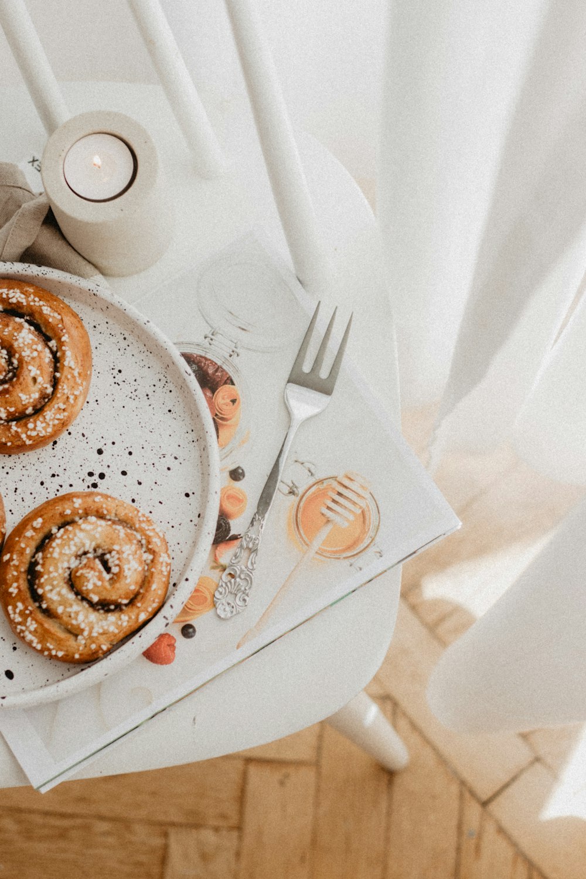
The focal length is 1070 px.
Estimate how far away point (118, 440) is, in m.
0.588
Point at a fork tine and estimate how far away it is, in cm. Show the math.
Location: (338, 357)
Edge pixels: (329, 392), (352, 312)
Size in the image = sqrt((352 - 329)**2 + (392 - 312)**2) = 83 px
Actual size ~ 4.7 cm
Depth = focal length * actual size / size in the image = 1070 * 4.7 / 83 = 60.6 cm
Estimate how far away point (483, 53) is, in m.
0.534
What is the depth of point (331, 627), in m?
0.586
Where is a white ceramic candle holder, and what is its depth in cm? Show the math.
Location: (119, 214)
Edge pixels: (78, 116), (140, 271)
Size in the image = sqrt((140 - 78)**2 + (271 - 116)**2) = 167 px
Actual size ~ 9.0 cm
Depth = focal length * actual size / size in the image = 1070 * 9.0 / 167 = 57.7 cm
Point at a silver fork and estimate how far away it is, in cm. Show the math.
Location: (300, 408)
Edge pixels: (224, 619), (334, 310)
Size in the image = sqrt((334 - 224)**2 + (619 - 310)**2) = 328 px
Actual size ~ 18.0 cm
Depth = focal length * actual size / size in the image = 1070 * 18.0 / 328 = 58.7 cm
